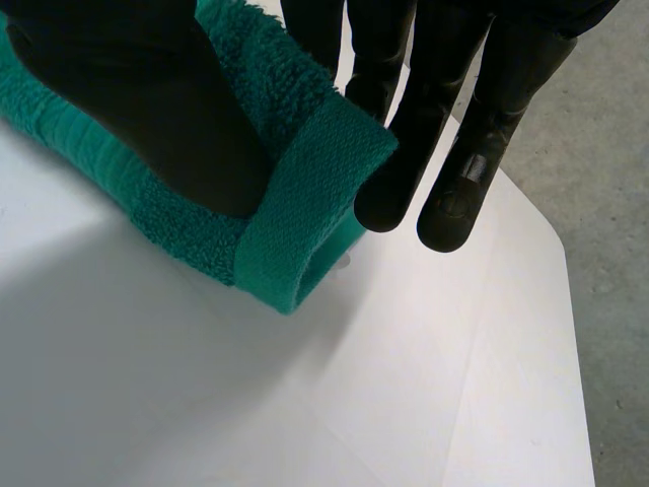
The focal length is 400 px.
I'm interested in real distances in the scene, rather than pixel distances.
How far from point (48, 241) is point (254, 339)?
0.259 ft

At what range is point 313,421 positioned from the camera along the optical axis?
0.16 metres

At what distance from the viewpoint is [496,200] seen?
1.544 ft

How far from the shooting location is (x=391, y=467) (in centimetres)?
16.8

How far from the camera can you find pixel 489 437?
0.22m

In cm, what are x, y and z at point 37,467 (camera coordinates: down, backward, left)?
(5.9, -10.2, 7.3)

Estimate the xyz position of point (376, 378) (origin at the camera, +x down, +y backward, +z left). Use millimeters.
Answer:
(65, -188, -26)

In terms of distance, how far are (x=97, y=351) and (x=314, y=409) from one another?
0.272 feet

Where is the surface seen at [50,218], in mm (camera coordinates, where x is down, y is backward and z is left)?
(-7, -133, 91)

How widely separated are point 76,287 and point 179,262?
0.121 feet

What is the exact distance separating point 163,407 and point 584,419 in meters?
0.33

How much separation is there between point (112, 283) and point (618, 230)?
0.66 meters

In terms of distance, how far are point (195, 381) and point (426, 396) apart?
122 mm

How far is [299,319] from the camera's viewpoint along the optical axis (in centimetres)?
17.7

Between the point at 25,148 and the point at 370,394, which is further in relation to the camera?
the point at 370,394

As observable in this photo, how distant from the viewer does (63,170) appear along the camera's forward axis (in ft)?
0.48

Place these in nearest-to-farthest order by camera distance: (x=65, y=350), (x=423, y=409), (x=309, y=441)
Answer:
(x=65, y=350) < (x=309, y=441) < (x=423, y=409)

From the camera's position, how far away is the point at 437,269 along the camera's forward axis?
277 mm

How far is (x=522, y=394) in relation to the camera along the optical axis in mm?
268

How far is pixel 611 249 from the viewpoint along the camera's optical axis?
0.58 m

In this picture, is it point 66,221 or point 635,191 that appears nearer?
point 66,221

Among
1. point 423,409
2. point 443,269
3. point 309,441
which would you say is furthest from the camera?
point 443,269

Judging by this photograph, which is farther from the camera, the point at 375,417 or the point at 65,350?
the point at 375,417
